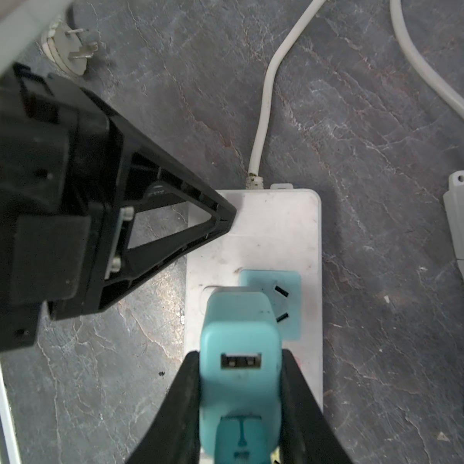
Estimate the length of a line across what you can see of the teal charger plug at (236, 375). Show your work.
True size ≈ 2.5 cm
Edge pixels: (199, 375), (279, 375)
Size in the image = 279 - 199 = 80 px
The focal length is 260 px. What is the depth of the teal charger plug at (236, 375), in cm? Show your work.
Depth = focal length × true size / size in the image = 260 × 2.5 / 80 = 8.1 cm
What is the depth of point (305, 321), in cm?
14.0
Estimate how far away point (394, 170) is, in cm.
16.9
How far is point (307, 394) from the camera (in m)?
0.07
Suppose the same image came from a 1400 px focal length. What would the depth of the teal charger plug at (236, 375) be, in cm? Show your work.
Depth = focal length × true size / size in the image = 1400 × 2.5 / 80 = 43.8 cm
